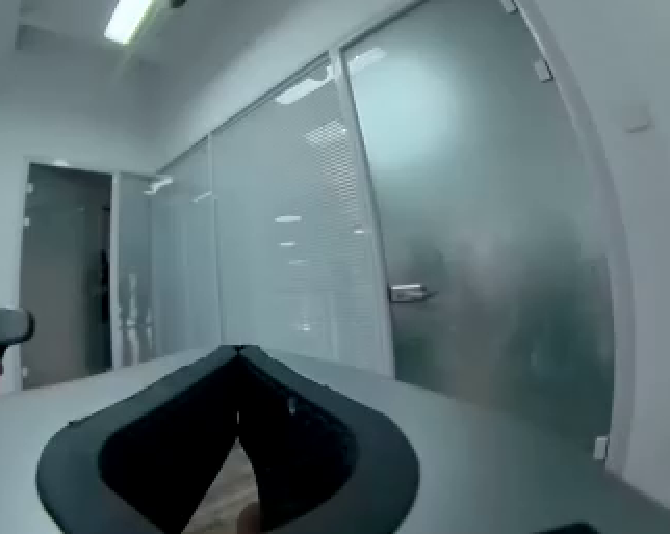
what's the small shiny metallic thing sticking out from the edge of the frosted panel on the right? it's a door handle.
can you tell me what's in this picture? it's a tilted wide-angle view of an office-like room with frosted glass doors, a glass wall with blinds, and a dark gripper in front of a pale surface.
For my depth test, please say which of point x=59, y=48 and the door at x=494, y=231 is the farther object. point x=59, y=48
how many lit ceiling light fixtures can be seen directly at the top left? just one
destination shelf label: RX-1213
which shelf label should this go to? it should go to the shelf labelled RX-1213.
